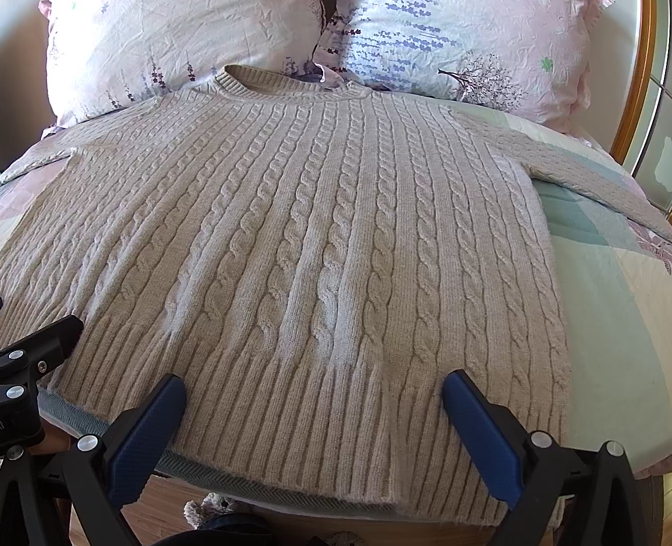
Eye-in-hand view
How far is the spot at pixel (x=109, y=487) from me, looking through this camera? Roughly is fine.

about 4 centimetres

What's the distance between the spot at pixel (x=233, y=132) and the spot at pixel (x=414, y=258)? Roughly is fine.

about 19 centimetres

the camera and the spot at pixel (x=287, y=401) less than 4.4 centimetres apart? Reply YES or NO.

NO

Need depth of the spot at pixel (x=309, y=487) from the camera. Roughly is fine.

about 8 centimetres

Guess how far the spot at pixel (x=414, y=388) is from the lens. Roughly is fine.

about 10 centimetres

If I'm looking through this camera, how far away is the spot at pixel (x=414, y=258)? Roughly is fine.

about 14 centimetres

